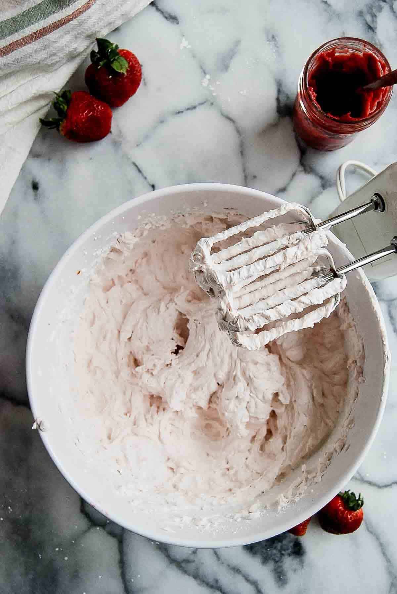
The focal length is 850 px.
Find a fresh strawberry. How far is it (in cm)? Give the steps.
Position in the image: (80, 117)
Edge pixels: (40, 118), (111, 124)
Size in the image = sqrt((111 - 40)^2 + (124 - 118)^2) = 71 px
Real size: about 5.2 cm
Distance from the camera = focal length * real size / size in the image = 850 * 5.2 / 71 = 62.3 cm
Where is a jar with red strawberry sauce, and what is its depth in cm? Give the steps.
Position in the image: (339, 93)
Edge pixels: (312, 146), (367, 41)
Size in the image = sqrt((367 - 312)^2 + (146 - 41)^2) = 119 px
Real size: about 8.5 cm
Distance from the camera = focal length * real size / size in the image = 850 * 8.5 / 119 = 60.7 cm
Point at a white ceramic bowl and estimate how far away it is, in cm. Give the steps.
Position in the image: (59, 367)
Edge pixels: (38, 302), (365, 451)
Size in the image = sqrt((365 - 38)^2 + (451 - 302)^2) = 359 px
Real size: about 23.9 cm
Distance from the camera = focal length * real size / size in the image = 850 * 23.9 / 359 = 56.6 cm
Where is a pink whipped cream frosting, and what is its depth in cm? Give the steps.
Position in the image: (198, 378)
Edge pixels: (89, 292), (319, 470)
Size in the image = sqrt((319 - 89)^2 + (470 - 292)^2) = 291 px
Real size: about 21.3 cm
Distance from the camera = focal length * real size / size in the image = 850 * 21.3 / 291 = 62.2 cm
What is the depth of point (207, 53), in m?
0.65
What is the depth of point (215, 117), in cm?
64.2
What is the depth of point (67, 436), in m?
0.58
